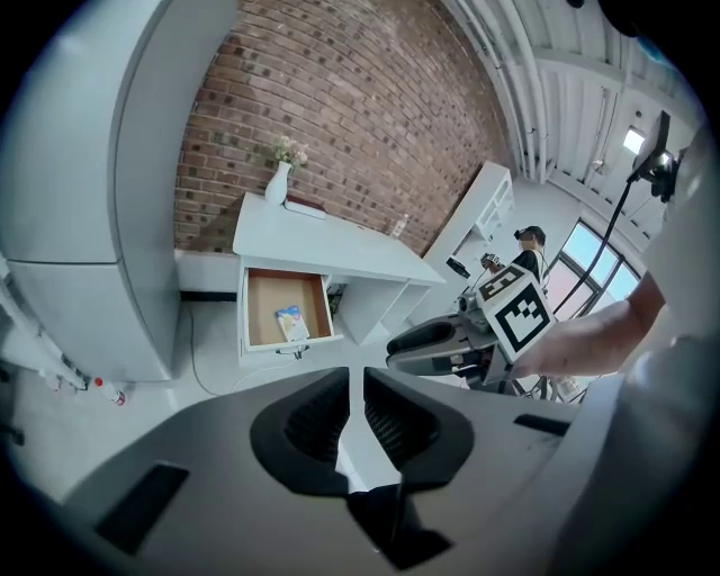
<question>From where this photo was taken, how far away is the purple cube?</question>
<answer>not in view</answer>
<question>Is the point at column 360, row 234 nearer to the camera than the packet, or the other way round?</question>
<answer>the packet</answer>
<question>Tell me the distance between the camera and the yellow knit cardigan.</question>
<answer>not found</answer>
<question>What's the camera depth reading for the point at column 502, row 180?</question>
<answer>134.5 centimeters</answer>
